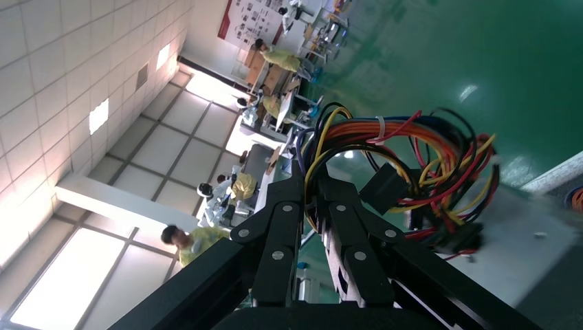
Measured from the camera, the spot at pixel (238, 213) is 4.37 m away.
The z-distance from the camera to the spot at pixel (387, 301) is 0.08 m.
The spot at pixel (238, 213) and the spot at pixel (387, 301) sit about 4.41 m from each other.
